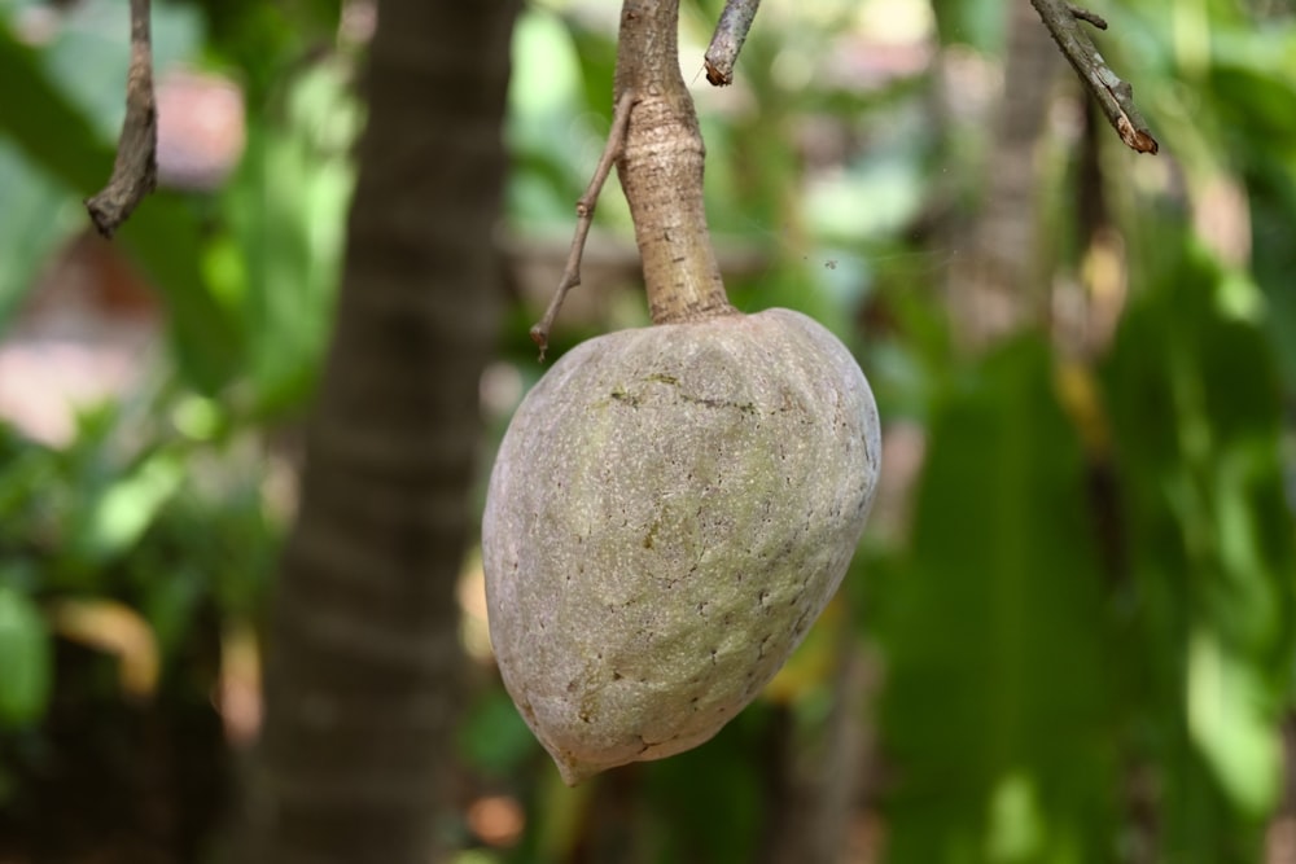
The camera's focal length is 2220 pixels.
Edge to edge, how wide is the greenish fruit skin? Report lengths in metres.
0.078
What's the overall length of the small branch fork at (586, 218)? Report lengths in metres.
0.062
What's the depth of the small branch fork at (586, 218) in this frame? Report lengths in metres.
0.487
